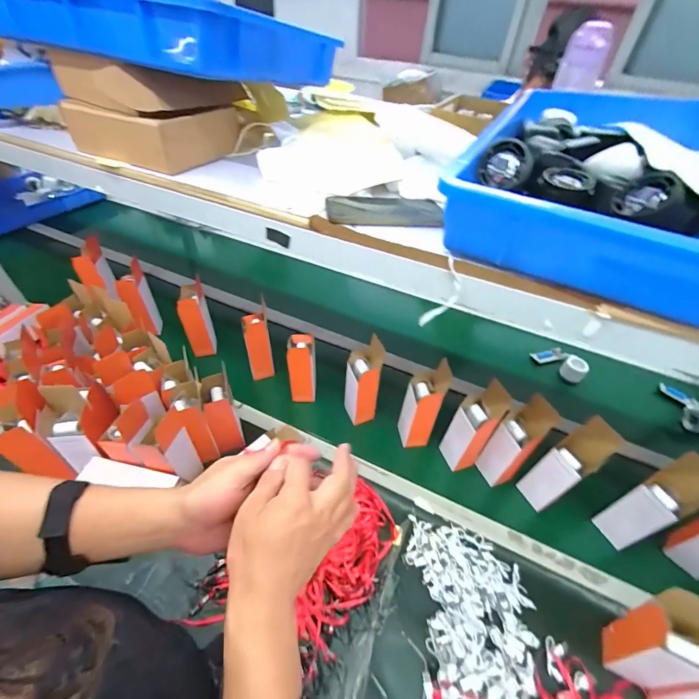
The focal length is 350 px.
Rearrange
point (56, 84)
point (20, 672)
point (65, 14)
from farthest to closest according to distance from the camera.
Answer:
point (56, 84), point (65, 14), point (20, 672)

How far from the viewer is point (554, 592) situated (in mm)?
636

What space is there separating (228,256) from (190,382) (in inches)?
40.40

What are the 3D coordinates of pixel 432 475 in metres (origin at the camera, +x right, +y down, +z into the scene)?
(0.236, 0.357, 1.000)

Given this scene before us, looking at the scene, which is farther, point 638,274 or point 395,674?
point 395,674

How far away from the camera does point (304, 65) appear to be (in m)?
0.55

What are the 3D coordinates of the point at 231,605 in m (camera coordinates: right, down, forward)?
(-0.097, 0.210, 0.289)

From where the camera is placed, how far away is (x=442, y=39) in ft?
6.59

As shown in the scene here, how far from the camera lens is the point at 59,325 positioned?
74.8 centimetres

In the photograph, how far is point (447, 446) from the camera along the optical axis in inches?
30.45

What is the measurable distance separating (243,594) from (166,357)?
581mm

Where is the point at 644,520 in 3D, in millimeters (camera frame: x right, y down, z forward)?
(517, 300, 617)

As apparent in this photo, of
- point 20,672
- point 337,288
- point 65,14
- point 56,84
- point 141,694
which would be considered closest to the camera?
point 20,672

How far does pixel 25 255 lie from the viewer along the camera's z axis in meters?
1.38

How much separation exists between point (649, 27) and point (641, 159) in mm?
1981

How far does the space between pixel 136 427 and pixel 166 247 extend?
1384mm

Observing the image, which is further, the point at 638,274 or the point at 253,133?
the point at 253,133

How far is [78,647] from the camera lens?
0.876 ft

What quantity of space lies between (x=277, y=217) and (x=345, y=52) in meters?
2.47

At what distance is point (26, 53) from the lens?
0.58 metres

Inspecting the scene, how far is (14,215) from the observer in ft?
4.91

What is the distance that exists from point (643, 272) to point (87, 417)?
0.84 metres

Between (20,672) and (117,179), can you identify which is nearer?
(20,672)
